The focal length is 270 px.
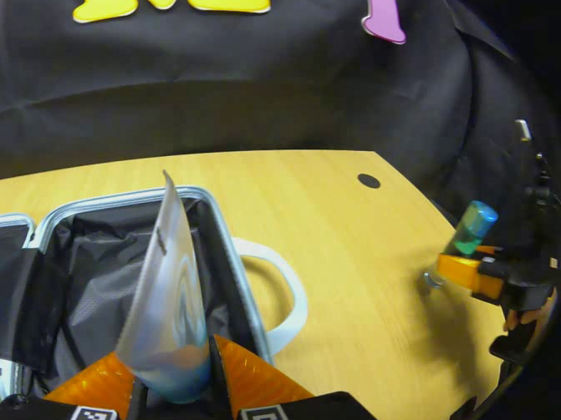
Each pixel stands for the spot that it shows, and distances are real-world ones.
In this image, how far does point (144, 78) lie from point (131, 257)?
13.78 inches

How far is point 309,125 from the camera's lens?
576 millimetres

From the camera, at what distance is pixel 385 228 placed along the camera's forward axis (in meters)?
0.447

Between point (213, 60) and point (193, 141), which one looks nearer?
point (213, 60)

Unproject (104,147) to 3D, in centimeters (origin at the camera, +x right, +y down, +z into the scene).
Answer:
(-33.2, -15.1, 43.1)

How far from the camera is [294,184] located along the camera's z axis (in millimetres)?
495

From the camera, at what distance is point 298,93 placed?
0.510 metres

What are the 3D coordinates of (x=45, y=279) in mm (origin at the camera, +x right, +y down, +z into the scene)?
(-232, 81, 184)

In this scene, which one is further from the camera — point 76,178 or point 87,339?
point 76,178

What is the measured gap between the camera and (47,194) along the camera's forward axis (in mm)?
352

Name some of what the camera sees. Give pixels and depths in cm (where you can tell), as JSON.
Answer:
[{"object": "wooden table", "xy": [362, 290], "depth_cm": 33.4}, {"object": "silver squeeze tube", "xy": [167, 290]}]

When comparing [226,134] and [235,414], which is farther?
[226,134]

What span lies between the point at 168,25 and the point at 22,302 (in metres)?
0.499

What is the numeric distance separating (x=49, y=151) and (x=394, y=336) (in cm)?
69.0

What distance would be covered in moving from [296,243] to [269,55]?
0.382 meters

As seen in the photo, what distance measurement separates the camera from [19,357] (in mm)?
104

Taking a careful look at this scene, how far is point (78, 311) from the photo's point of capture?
0.202 metres

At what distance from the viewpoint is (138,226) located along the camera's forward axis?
30.3cm
